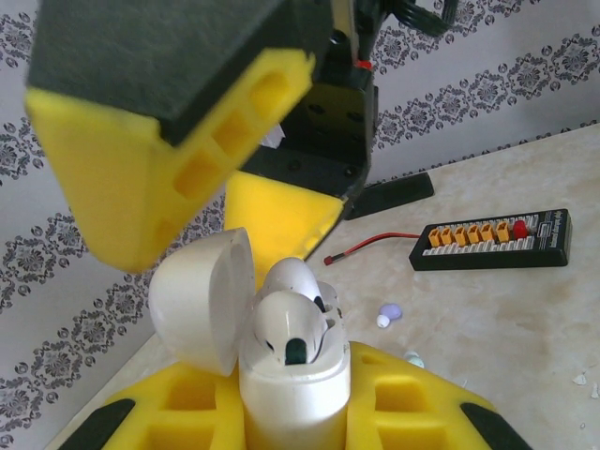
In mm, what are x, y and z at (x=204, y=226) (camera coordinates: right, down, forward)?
(-175, -3, 729)

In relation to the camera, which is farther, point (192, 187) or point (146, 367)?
point (146, 367)

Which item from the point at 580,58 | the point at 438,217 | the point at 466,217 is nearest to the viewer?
the point at 466,217

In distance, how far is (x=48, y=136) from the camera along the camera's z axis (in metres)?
0.070

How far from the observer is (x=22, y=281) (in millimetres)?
483

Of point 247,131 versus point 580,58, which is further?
point 580,58

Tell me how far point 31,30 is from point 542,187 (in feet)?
2.415

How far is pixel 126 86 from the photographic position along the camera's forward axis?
64 mm

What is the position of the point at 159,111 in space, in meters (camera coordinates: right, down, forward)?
(-0.022, -0.019, 0.061)

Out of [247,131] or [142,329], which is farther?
[142,329]

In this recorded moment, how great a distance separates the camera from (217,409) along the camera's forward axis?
0.202ft

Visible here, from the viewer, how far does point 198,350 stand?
64mm

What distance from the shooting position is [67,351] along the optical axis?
50.5 centimetres

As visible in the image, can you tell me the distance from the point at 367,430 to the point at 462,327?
0.293 meters

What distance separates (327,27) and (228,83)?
1.32 inches

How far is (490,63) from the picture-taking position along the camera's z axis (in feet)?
1.930

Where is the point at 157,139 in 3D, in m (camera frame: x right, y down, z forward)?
(-0.023, -0.015, 0.061)

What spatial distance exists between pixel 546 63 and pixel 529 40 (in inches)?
1.70

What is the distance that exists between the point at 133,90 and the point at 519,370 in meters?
0.294

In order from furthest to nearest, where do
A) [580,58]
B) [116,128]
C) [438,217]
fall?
[580,58], [438,217], [116,128]

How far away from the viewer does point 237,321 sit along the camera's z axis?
0.075 metres

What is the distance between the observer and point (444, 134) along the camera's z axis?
2.235 ft

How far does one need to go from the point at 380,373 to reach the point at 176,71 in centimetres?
6.6
